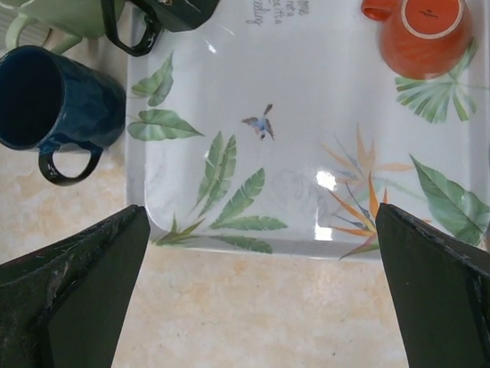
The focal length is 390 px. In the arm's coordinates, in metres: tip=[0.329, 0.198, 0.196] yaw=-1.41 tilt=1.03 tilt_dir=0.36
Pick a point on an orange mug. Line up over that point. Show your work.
Orange mug: pixel (425, 14)
Going straight down, the gripper lands at: (332, 212)
Error right in the image ≈ 0.072 m
Error up in the image ≈ 0.127 m
Image right, in the arm's axes = (cos(yaw), sin(yaw)) = (cos(-1.41), sin(-1.41)) = (0.160, -0.987)
Image up, in the arm's axes = (-sin(yaw), cos(yaw)) = (0.987, 0.160)
Move = error right · image right + error up · image up = 0.072 · (0.160, -0.987) + 0.127 · (0.987, 0.160) = (0.137, -0.051) m
Goal = tip + move = (0.329, 0.198) + (0.137, -0.051) = (0.466, 0.147) m
Distance to move = √(0.137² + (-0.051)²) = 0.146 m
Lined up before the move (within 0.02 m)? 0.146 ≥ 0.02, so no
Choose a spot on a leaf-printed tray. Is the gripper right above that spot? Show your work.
Leaf-printed tray: pixel (286, 136)
Going straight down, the gripper lands at: (332, 212)
Error right in the image ≈ -0.038 m
Error up in the image ≈ 0.063 m
Image right, in the arm's axes = (cos(yaw), sin(yaw)) = (cos(-1.41), sin(-1.41)) = (0.160, -0.987)
Image up, in the arm's axes = (-sin(yaw), cos(yaw)) = (0.987, 0.160)
Move = error right · image right + error up · image up = -0.038 · (0.160, -0.987) + 0.063 · (0.987, 0.160) = (0.056, 0.048) m
Goal = tip + move = (0.329, 0.198) + (0.056, 0.048) = (0.385, 0.246) m
Distance to move = √(0.056² + 0.048²) = 0.074 m
Lined up (within 0.02 m)? 0.074 ≥ 0.02, so no
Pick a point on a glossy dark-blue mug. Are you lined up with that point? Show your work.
Glossy dark-blue mug: pixel (44, 80)
Going straight down, the gripper lands at: (332, 212)
Error right in the image ≈ -0.262 m
Error up in the image ≈ 0.121 m
Image right, in the arm's axes = (cos(yaw), sin(yaw)) = (cos(-1.41), sin(-1.41)) = (0.160, -0.987)
Image up, in the arm's axes = (-sin(yaw), cos(yaw)) = (0.987, 0.160)
Move = error right · image right + error up · image up = -0.262 · (0.160, -0.987) + 0.121 · (0.987, 0.160) = (0.078, 0.278) m
Goal = tip + move = (0.329, 0.198) + (0.078, 0.278) = (0.407, 0.476) m
Distance to move = √(0.078² + 0.278²) = 0.289 m
Lined up (within 0.02 m)? 0.289 ≥ 0.02, so no
